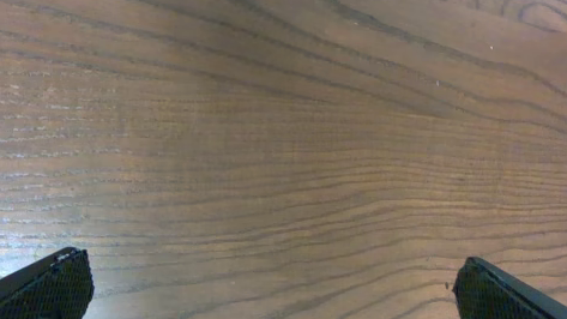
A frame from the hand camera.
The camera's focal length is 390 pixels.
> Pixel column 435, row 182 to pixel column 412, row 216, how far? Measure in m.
0.035 meters
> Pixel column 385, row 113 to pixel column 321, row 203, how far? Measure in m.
0.088 meters
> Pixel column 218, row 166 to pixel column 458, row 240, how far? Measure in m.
0.215 meters
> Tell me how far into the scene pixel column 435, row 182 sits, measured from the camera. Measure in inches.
12.8 inches
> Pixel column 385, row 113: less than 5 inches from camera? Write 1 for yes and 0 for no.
0
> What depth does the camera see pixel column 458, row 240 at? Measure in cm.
33.6 centimeters
